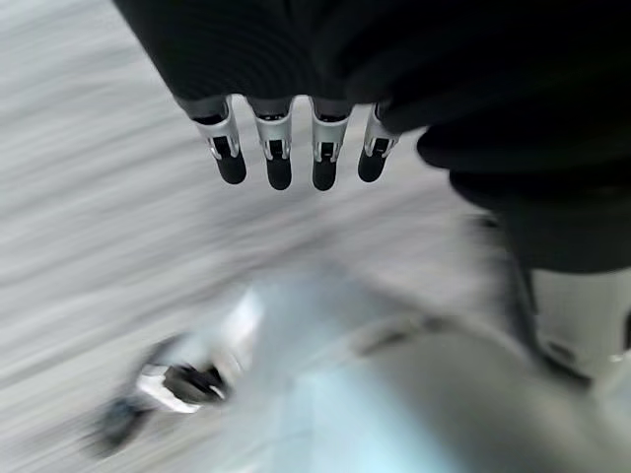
> Okay, the spot at 136,448 versus the spot at 523,239: which one's closer to the camera?
The spot at 523,239.
> What's the camera's distance to the spot at 80,102, in metres?
Depth: 0.632m.
> How much is the distance from the spot at 136,448 to the spot at 25,134, in metres?
About 0.649m apart.
> The spot at 108,371 is how far from the camera, in metres?
The spot at 108,371 sits about 0.558m away.
> Depth reading at the spot at 163,260, in metres?
0.590m, roughly.
> What depth does the camera see the spot at 25,134 at, in metres?
It's 0.624m away.
> Give me the range from the camera to the spot at 19,195. [metres]
The depth is 0.607m.
> Let me check the distance from the spot at 80,102 to the spot at 523,239. [metres]
Looks like 0.822m.
